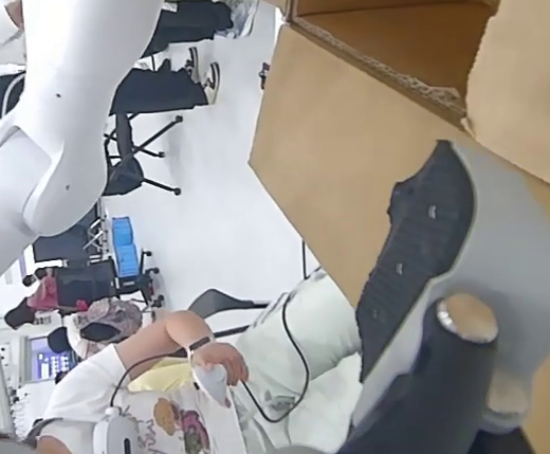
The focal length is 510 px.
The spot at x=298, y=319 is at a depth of 929 mm.
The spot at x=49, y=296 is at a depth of 4043 mm.
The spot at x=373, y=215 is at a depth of 294 mm.
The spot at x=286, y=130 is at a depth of 367 mm.
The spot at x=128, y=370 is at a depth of 1106 mm.
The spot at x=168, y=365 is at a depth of 1125 mm.
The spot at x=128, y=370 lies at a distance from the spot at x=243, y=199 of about 1487 mm.
